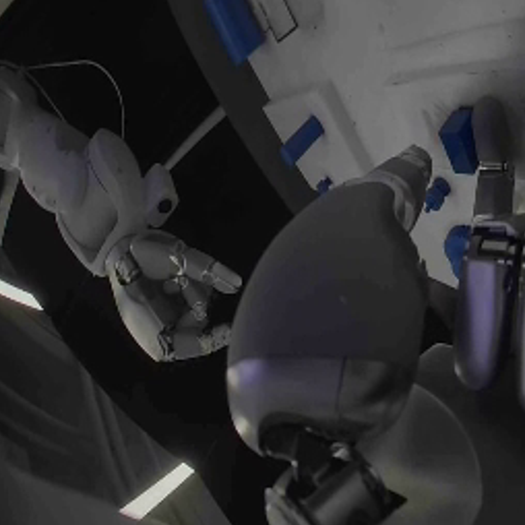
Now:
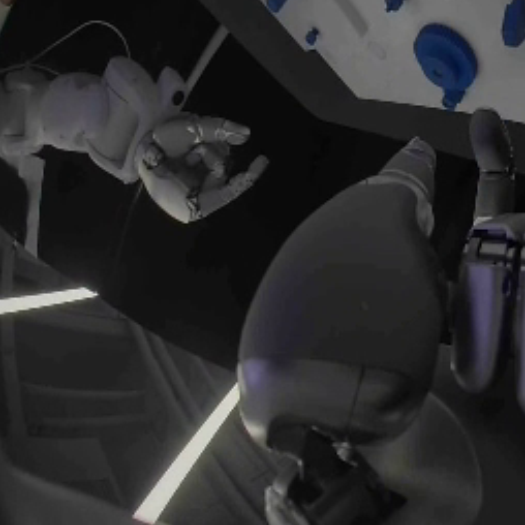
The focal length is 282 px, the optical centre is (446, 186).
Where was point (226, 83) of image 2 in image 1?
[220, 163]
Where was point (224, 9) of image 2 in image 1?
[231, 105]
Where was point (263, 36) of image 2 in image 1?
[267, 150]
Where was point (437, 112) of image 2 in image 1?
[450, 290]
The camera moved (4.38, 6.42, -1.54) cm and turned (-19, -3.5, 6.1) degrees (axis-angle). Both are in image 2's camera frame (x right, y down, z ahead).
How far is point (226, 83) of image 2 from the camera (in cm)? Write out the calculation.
Match in image 1: (220, 163)
Lens distortion: too large to triangulate
Depth by eye ≈ 105.5 cm
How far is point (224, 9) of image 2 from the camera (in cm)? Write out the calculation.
Match in image 1: (231, 105)
Lens distortion: too large to triangulate
Depth by eye ≈ 40.8 cm
